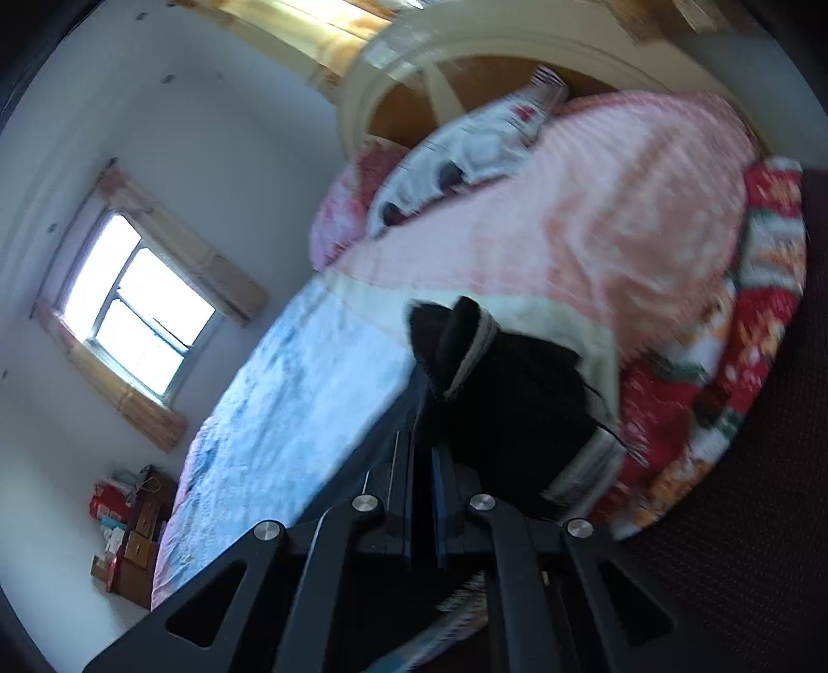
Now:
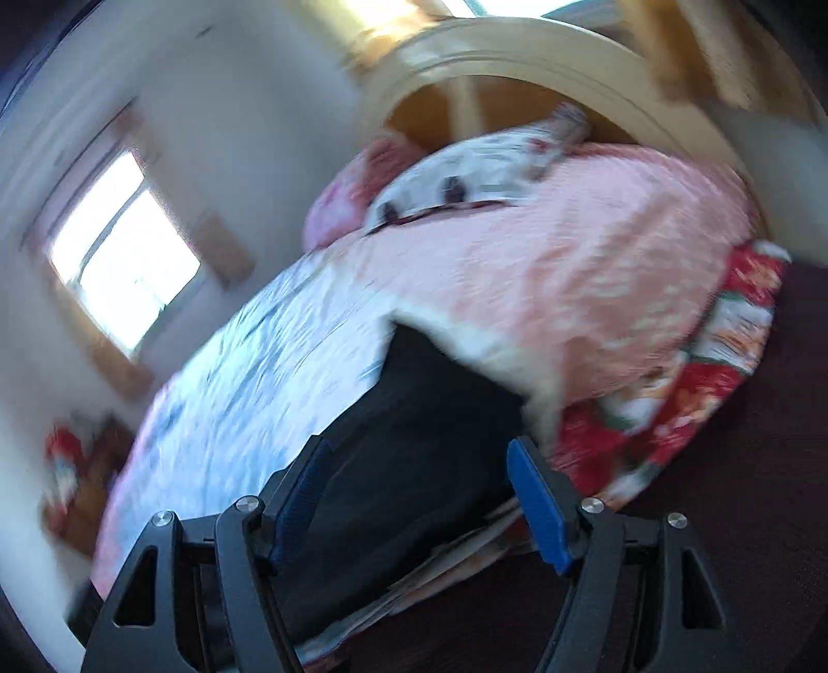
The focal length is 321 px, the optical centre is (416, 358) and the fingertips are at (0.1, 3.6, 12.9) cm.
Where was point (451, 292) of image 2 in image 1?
[467, 270]
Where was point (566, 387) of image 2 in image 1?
[617, 338]
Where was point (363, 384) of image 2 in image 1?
[387, 385]
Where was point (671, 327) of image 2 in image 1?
[713, 256]
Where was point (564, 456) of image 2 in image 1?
[630, 424]
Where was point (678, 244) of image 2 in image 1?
[693, 171]
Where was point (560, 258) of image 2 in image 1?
[575, 209]
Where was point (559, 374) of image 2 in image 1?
[607, 325]
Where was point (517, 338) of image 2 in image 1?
[550, 296]
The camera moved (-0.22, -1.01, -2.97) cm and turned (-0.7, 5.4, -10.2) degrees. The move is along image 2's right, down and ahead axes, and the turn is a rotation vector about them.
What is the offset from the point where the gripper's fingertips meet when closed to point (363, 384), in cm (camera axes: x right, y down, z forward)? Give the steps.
Match in image 1: (387, 385)
Lens distortion: too large to triangulate
Estimated depth ≈ 29.5 cm
Right of the camera = (x − centre x) × depth / focal length = (363 − 416) × 29.5 / 321 = -4.9 cm
Down from the camera = (y − centre y) × depth / focal length = (384 − 358) × 29.5 / 321 = 2.4 cm
Offset = (right, down, depth) − fingertips = (-4.9, 2.4, 29.5) − (0.1, 3.6, 12.9) = (-5.0, -1.2, 16.6) cm
Between the fingers? no
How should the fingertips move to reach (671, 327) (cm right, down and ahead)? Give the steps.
Match in image 1: (713, 256)
Lens distortion: too large to triangulate
Estimated depth ≈ 16.9 cm
Right of the camera ≈ 17.7 cm
Down from the camera ≈ -2.1 cm
Offset = (right, down, depth) − fingertips = (17.7, -2.1, 16.9) − (0.1, 3.6, 12.9) = (17.6, -5.7, 4.0) cm
Between the fingers? no
